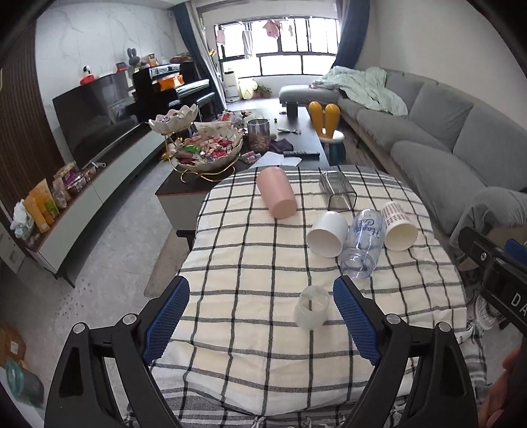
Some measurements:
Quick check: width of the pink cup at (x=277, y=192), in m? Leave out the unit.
0.06
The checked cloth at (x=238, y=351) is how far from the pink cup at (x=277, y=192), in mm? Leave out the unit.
304
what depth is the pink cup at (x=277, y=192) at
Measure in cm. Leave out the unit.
41
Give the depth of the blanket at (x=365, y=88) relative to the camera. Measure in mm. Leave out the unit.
1649
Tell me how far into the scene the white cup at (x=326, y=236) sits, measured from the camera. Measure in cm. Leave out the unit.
33
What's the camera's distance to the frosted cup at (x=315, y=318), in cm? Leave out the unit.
26
